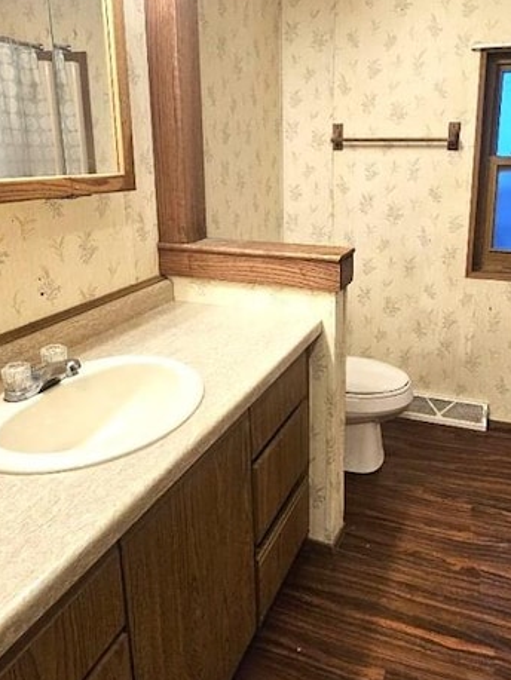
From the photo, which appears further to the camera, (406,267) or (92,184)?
(406,267)

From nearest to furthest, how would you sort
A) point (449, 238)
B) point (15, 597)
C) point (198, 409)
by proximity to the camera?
1. point (15, 597)
2. point (198, 409)
3. point (449, 238)

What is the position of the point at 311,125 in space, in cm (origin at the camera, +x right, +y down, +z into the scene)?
(27, -103, 237)

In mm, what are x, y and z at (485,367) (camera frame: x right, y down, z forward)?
(1095, 122, 2388)

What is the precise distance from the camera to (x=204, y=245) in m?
1.63

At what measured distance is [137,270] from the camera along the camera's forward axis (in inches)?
63.9

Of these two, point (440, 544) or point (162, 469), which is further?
point (440, 544)

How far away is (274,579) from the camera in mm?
1477

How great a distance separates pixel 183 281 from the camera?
1701mm

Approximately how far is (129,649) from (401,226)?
1.96m

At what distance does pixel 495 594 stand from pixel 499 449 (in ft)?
2.67

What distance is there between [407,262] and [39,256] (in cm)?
165

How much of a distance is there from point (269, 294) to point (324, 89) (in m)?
1.29

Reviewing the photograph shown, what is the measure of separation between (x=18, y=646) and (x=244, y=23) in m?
2.08

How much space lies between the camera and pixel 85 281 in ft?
4.76

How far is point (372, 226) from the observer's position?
2406 mm

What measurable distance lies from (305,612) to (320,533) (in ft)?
0.81

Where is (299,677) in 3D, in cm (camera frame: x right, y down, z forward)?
(13, 84, 144)

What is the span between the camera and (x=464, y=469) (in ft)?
7.06

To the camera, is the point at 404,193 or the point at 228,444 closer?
the point at 228,444

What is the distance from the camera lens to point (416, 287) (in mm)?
2407

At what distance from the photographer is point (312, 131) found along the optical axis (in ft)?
7.80

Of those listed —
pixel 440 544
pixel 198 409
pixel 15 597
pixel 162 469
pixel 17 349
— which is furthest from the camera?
pixel 440 544
